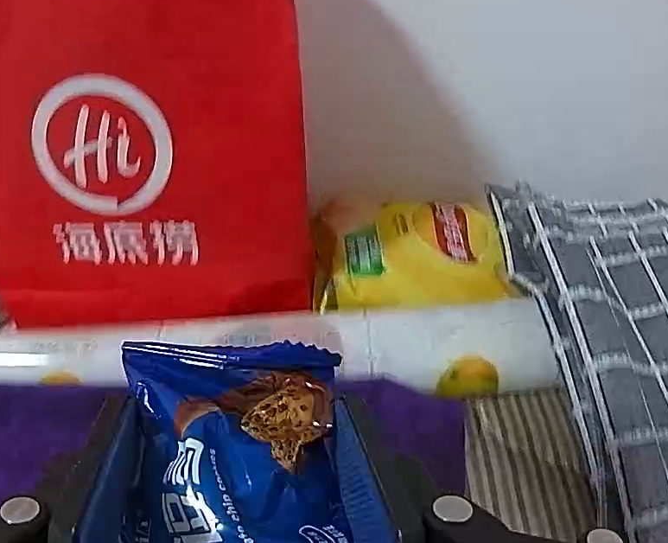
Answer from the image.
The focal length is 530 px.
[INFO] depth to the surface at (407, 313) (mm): 324
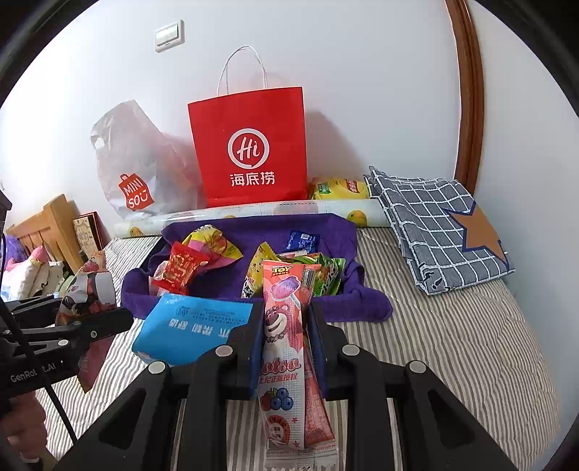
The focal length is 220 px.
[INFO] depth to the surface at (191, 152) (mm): 515
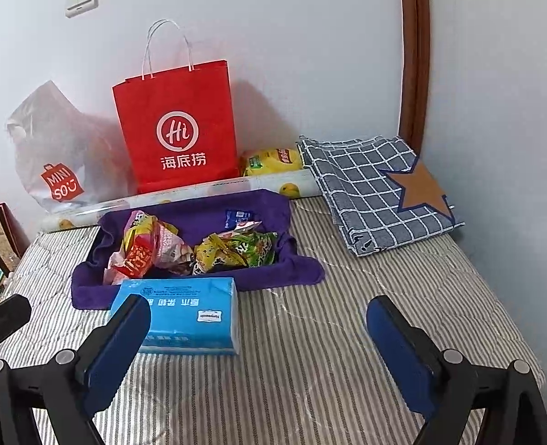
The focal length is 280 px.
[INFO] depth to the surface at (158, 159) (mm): 536
